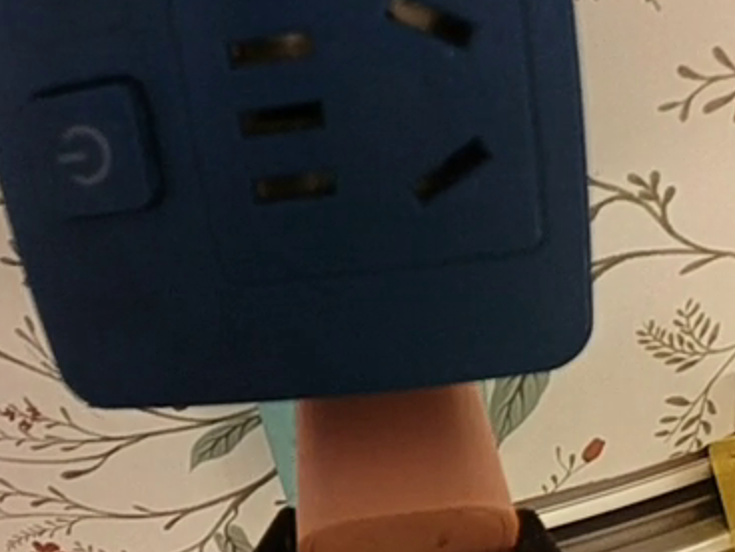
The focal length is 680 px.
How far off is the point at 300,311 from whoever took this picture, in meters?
0.066
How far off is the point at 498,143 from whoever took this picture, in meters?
0.059
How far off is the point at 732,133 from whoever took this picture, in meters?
0.149
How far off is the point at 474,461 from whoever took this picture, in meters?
0.085
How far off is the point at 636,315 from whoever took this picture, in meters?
0.169
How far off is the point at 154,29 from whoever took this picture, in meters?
0.056
